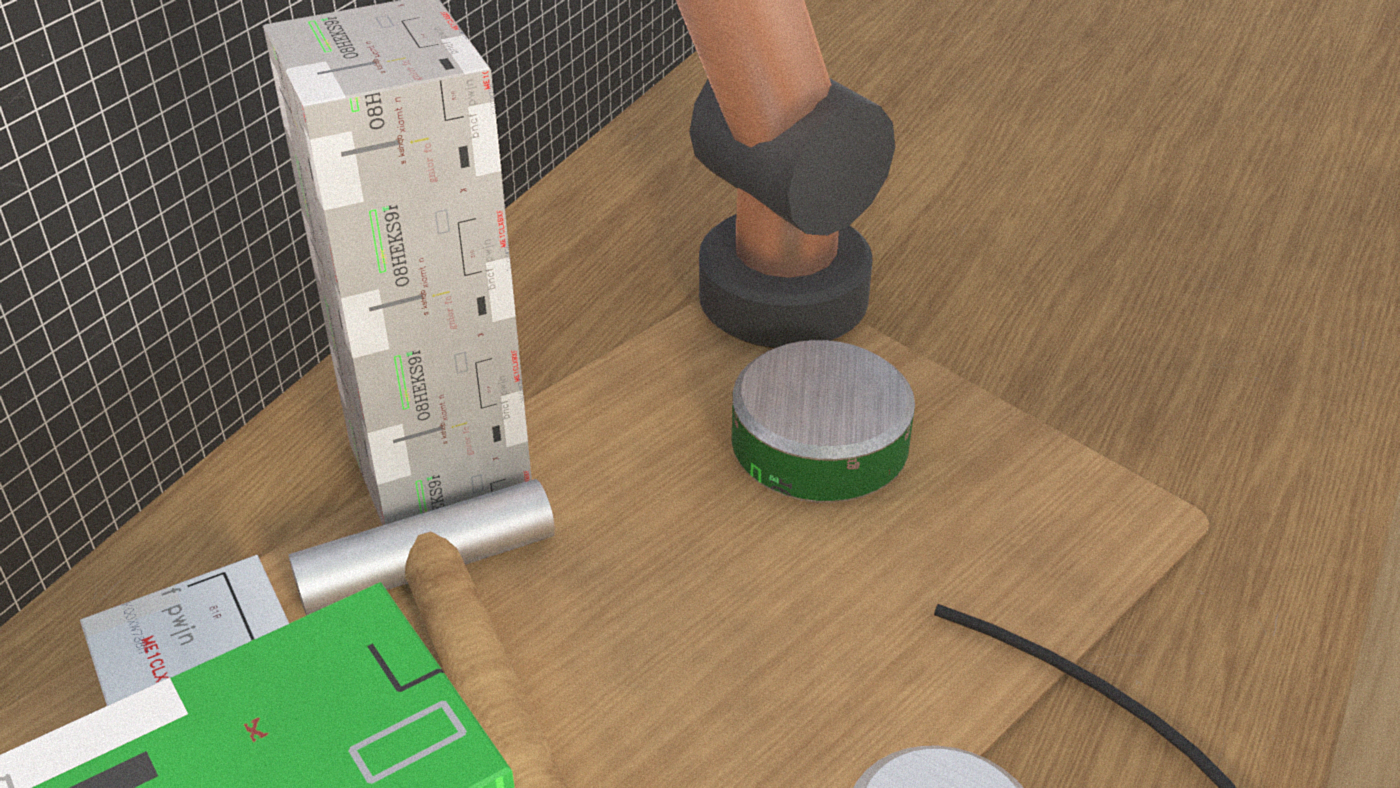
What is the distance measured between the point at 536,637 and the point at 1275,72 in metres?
0.692

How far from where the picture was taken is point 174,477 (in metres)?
1.024

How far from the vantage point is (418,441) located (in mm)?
609

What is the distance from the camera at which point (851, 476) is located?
64.1 centimetres

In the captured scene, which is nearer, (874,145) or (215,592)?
(215,592)

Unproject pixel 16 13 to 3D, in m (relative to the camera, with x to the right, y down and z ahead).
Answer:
(-0.380, -0.211, 0.791)

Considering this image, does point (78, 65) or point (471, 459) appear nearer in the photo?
point (471, 459)

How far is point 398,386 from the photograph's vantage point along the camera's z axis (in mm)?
587

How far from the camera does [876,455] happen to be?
0.639 meters

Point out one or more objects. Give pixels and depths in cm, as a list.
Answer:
- hammer [451, 604]: 57.3 cm
- can [822, 421]: 64.6 cm

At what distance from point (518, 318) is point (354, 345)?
0.206 meters

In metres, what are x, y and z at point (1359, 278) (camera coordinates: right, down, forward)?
(0.370, -0.065, 0.798)

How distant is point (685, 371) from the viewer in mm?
729

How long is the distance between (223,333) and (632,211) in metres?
0.355

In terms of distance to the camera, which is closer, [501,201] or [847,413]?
[501,201]

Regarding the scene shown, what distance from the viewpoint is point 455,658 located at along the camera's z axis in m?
0.556

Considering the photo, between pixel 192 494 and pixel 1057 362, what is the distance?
0.433m

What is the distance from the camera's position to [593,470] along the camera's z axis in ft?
2.204
